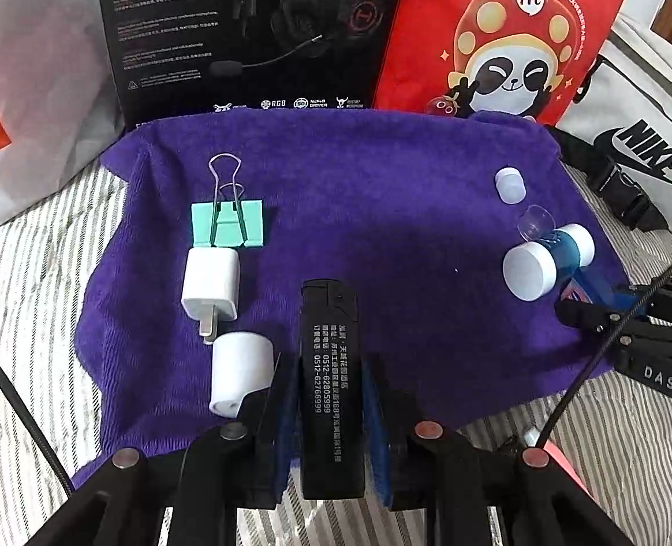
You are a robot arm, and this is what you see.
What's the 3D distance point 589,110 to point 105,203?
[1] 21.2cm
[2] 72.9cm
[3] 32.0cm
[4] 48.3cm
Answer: 4
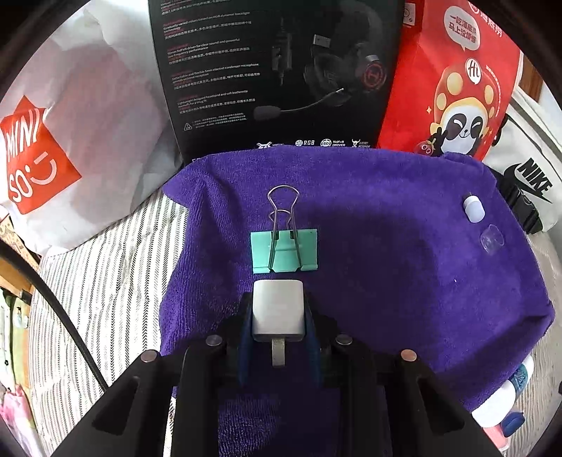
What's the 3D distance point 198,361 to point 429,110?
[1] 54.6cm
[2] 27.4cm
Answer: 2
